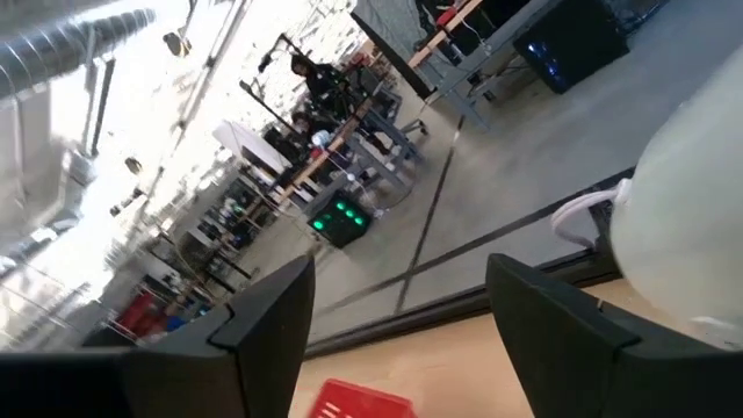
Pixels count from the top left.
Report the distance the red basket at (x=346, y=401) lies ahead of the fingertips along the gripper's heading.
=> I'd say 17.7 centimetres.
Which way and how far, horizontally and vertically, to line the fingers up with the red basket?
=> Move 3.4 centimetres left and 24.6 centimetres down to align with the red basket.
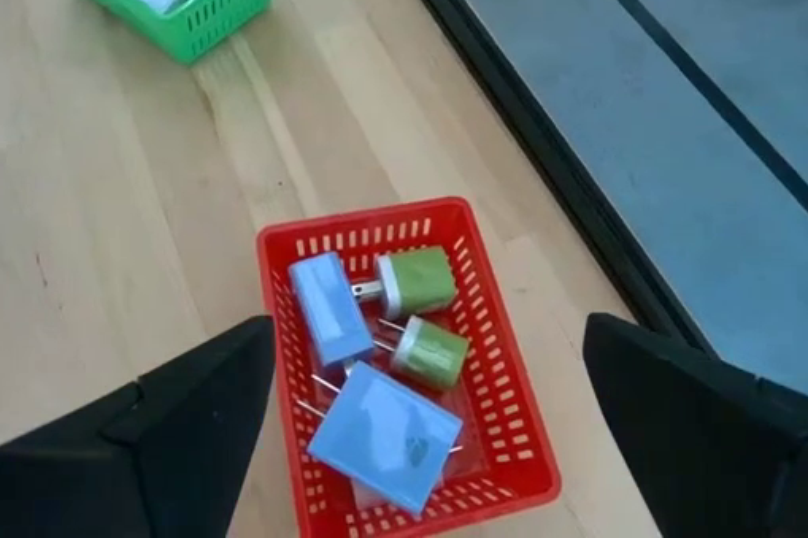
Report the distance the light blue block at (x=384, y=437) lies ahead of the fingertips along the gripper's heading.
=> I'd say 8.6 centimetres.
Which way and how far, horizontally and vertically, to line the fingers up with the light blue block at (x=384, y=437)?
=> Move 1.3 centimetres left and 9.9 centimetres down to align with the light blue block at (x=384, y=437).
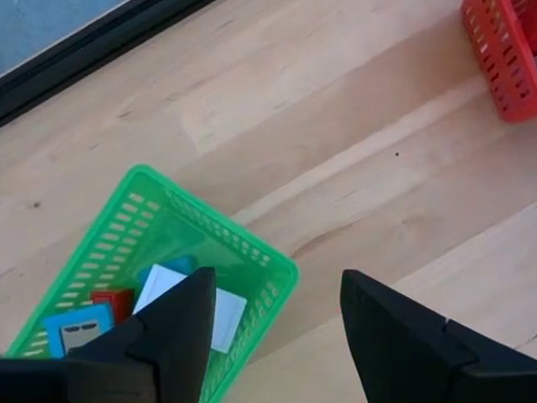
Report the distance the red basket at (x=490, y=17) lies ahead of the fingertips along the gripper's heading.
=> I'd say 16.3 centimetres.
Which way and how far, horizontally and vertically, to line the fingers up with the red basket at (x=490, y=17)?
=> Move 14.0 centimetres right and 9.1 centimetres up to align with the red basket at (x=490, y=17).
